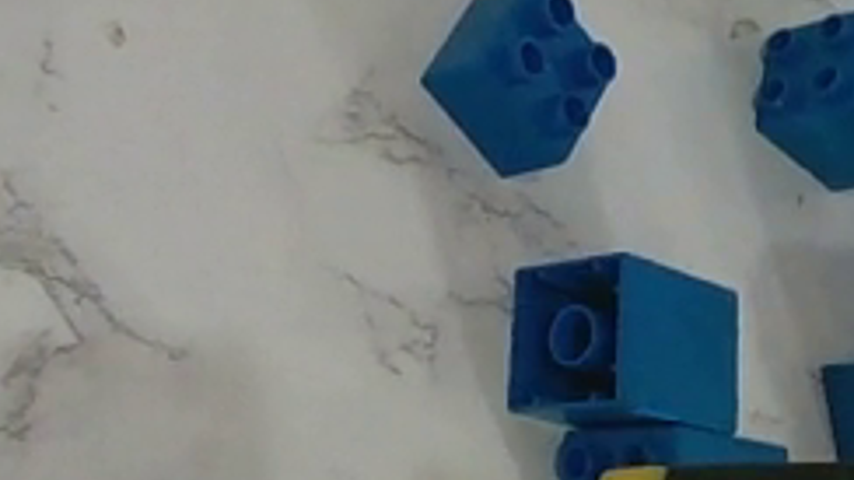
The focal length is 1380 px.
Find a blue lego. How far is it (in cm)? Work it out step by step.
Location: (523, 75)
Opposite edges: (467, 8), (578, 139)
Span in the image = sqrt((578 - 467)**2 + (139 - 8)**2) = 172 px
Real span ~ 3.9 cm
Depth = focal length * real span / span in the image = 1380 * 3.9 / 172 = 31.3 cm
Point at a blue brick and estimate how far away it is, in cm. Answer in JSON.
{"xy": [848, 106], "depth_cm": 35.4}
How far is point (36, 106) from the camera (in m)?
0.245
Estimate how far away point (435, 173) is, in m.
0.300
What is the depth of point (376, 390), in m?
0.276
